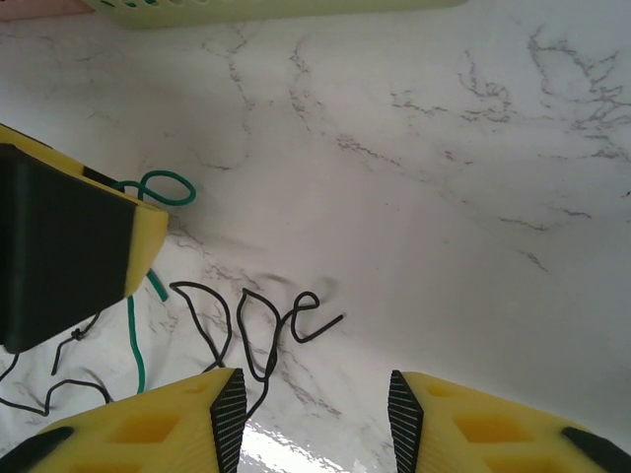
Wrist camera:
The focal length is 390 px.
Ignoring left-right and up-down, how far ahead of the fingers along the tool axis is the pale green basket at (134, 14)? 17.0 cm
on the wrist cam picture how far up or down is the pale green basket from where the fingers aim Up 9.1 cm
Determine the left-right offset of the pale green basket from the fingertips. Left 9.9 cm
